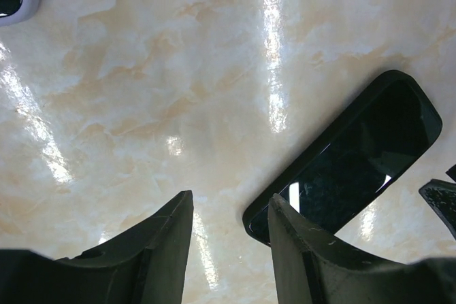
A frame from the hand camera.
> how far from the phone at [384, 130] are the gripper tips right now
Around 12.4 cm, I'd say.
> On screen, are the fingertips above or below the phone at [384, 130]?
The fingertips appear below the phone at [384, 130] in the 2D image.
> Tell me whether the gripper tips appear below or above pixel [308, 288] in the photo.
The gripper tips appear above pixel [308, 288] in the photo.
